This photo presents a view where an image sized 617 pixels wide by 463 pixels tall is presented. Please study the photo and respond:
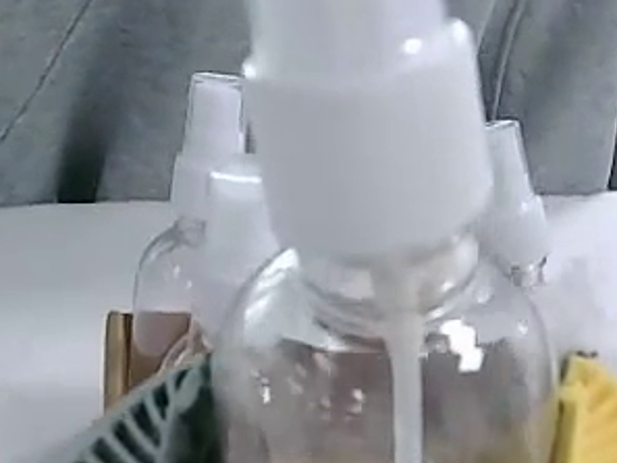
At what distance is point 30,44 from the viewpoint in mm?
515

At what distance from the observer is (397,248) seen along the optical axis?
10.0 cm

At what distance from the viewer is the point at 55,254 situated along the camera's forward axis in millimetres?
507

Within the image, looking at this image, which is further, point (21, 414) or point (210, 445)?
point (21, 414)

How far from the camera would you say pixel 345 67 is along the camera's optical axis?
0.303 feet

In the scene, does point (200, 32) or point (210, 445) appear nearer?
point (210, 445)

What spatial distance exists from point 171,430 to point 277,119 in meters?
0.038

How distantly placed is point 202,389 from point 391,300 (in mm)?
30

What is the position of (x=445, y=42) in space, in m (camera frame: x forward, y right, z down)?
(0.096, 0.014, -0.020)

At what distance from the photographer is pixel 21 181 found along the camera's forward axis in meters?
0.563

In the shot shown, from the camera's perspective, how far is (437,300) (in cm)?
10.7

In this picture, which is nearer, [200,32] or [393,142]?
[393,142]

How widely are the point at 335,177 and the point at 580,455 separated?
40mm

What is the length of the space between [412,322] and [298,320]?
0.046 feet

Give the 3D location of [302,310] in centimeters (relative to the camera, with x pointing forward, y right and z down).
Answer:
(11.2, -0.1, 0.9)

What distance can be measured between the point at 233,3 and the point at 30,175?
0.165 metres

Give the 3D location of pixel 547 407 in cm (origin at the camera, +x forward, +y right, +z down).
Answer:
(11.2, 2.8, 2.1)

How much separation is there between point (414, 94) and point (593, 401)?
1.77 inches

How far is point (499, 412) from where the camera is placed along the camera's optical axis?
0.108 meters

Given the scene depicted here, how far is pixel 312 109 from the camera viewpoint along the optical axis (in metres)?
0.095

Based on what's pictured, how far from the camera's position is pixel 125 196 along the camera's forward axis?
1.864 feet
